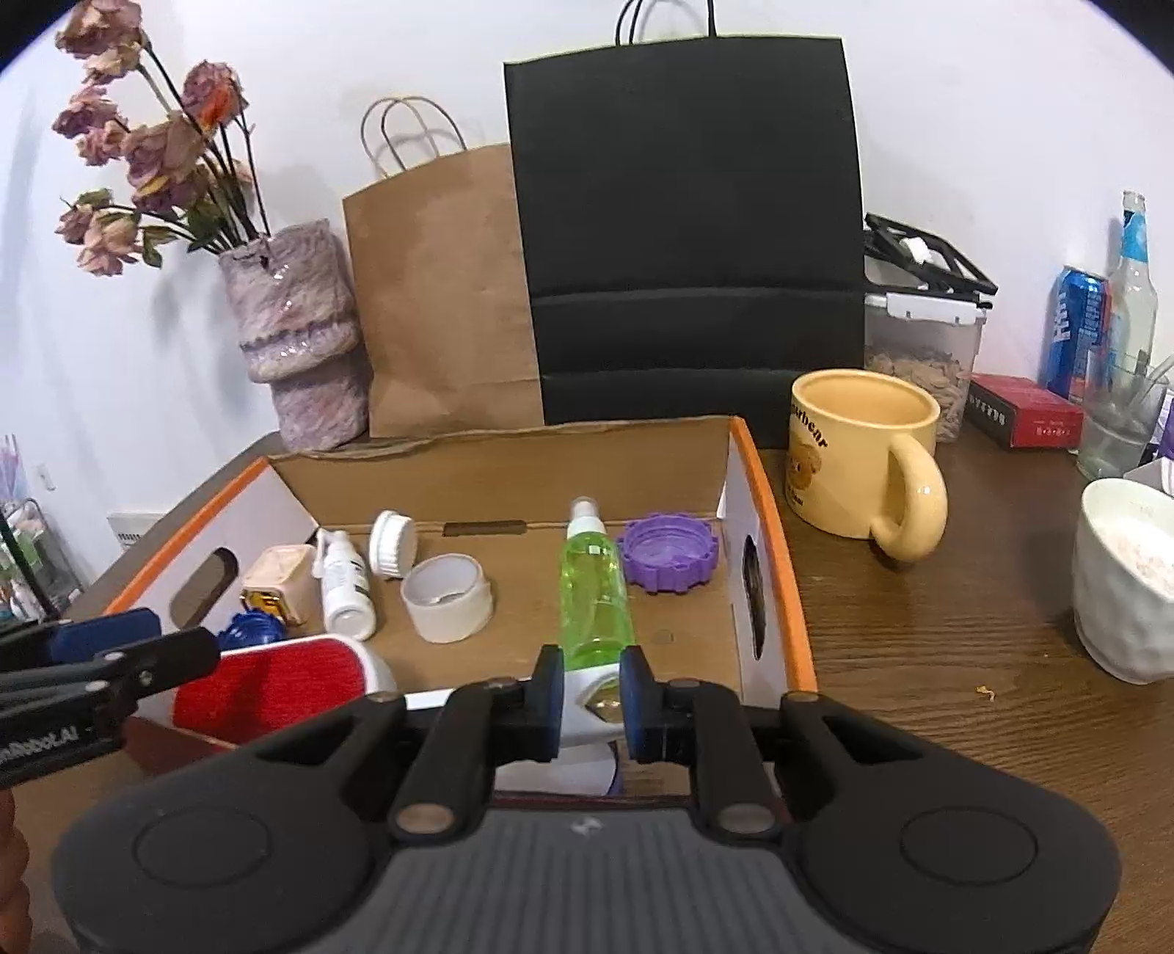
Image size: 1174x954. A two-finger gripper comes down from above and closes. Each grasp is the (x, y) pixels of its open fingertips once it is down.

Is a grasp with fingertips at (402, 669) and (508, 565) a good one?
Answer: Yes

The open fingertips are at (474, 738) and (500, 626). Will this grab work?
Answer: No

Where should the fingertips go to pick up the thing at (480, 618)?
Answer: [[395, 630], [508, 589]]

